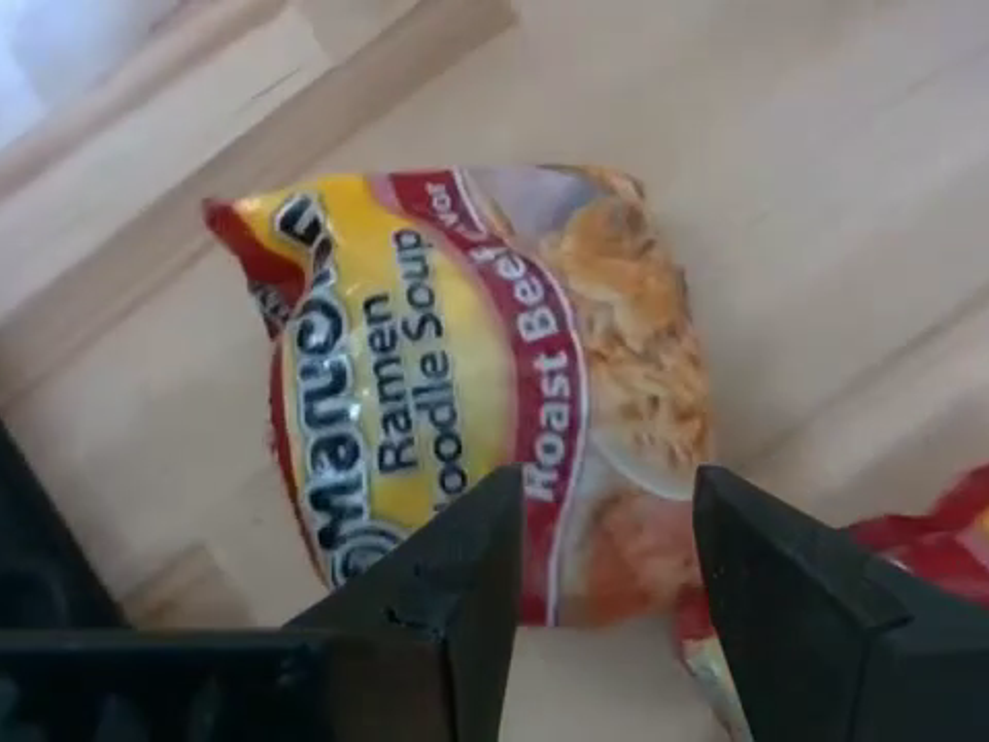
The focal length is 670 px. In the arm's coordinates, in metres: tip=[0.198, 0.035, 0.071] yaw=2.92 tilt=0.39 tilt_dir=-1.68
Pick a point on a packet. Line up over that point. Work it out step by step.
Packet: pixel (462, 392)
Where the gripper would land: (604, 467)
Error right in the picture ≈ -0.032 m
Error up in the picture ≈ 0.017 m
Picture right, in the arm's axes = (cos(yaw), sin(yaw)) = (cos(2.92), sin(2.92)) = (-0.976, 0.220)
Picture up, in the arm's axes = (-sin(yaw), cos(yaw)) = (-0.220, -0.976)
Move = error right × picture right + error up × picture up = -0.032 × (-0.976, 0.220) + 0.017 × (-0.220, -0.976) = (0.027, -0.024) m
Goal = tip + move = (0.198, 0.035) + (0.027, -0.024) = (0.225, 0.011) m
Distance to move = √(0.027² + (-0.024)²) = 0.036 m
Lined up before moving (within 0.02 m)? 0.036 ≥ 0.02, so no
